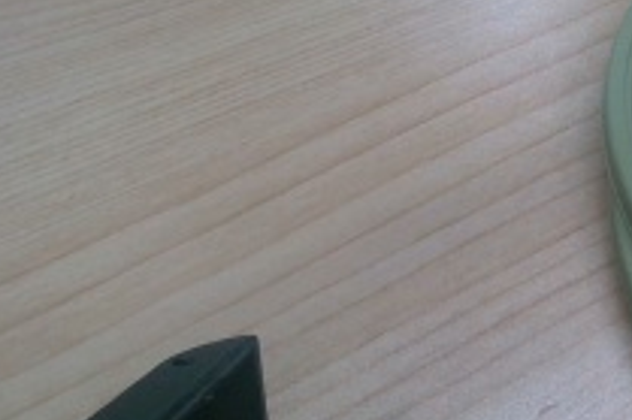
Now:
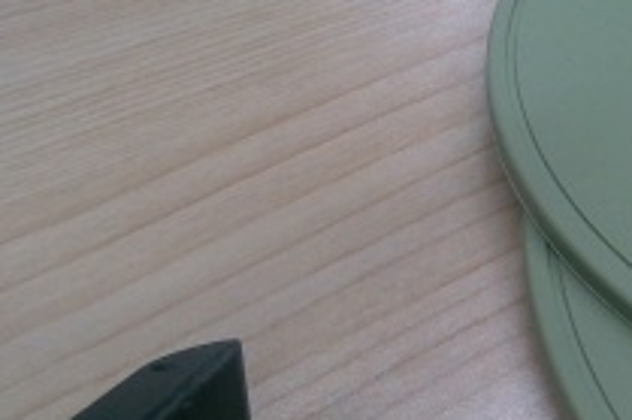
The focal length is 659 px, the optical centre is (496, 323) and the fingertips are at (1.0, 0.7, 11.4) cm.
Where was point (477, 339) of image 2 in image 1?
[570, 299]
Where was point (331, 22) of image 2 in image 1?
[418, 16]
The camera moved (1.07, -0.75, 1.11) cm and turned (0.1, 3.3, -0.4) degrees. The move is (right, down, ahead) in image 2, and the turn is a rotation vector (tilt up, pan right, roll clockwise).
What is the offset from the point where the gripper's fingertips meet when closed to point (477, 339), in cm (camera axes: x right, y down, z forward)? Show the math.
Same point in image 1: (570, 299)
Lens distortion: small
With the camera's turn undone = (570, 299) rotated by (-0.1, -3.3, 0.4) degrees = (532, 301)
Shift in x = 532 - 477 = 55 px
Pixels from centre = 532 - 496 = 36 px
Depth = (focal length * move right - pixels from centre * move ahead) / shift = (659 * 1.07 - 36 * 1.11) / 55 = (705.13 - 39.96) / 55 = 665.17 / 55 = 12.1 cm
Right of the camera = (x - centre x) * depth / focal length = (477 - 496) * 12.1 / 659 = -0.3 cm
Down from the camera = (y - centre y) * depth / focal length = (339 - 323) * 12.1 / 659 = 0.3 cm
From the fingertips = (right, down, depth) - fingertips = (-0.3, 0.3, 12.1) - (1.0, 0.7, 11.4) = (-1.3, -0.4, 0.7) cm
Would closing now pinch that exact spot? maybe
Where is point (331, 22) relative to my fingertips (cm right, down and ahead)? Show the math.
Same point in image 1: (418, 16)
Lens distortion: small
With the camera's turn undone = (418, 16) rotated by (-0.1, -3.3, 0.4) degrees = (381, 14)
Shift in x = 381 - 331 = 50 px
Pixels from centre = 381 - 496 = -115 px
Depth = (focal length * move right - pixels from centre * move ahead) / shift = (659 * 1.07 - (-115) * 1.11) / 50 = (705.13 - (-127.65)) / 50 = 832.78 / 50 = 16.7 cm
Right of the camera = (x - centre x) * depth / focal length = (331 - 496) * 16.7 / 659 = -4.2 cm
Down from the camera = (y - centre y) * depth / focal length = (22 - 323) * 16.7 / 659 = -7.6 cm
From the fingertips = (right, down, depth) - fingertips = (-4.2, -7.6, 16.7) - (1.0, 0.7, 11.4) = (-5.2, -8.3, 5.3) cm
Would closing now pinch that exact spot? no
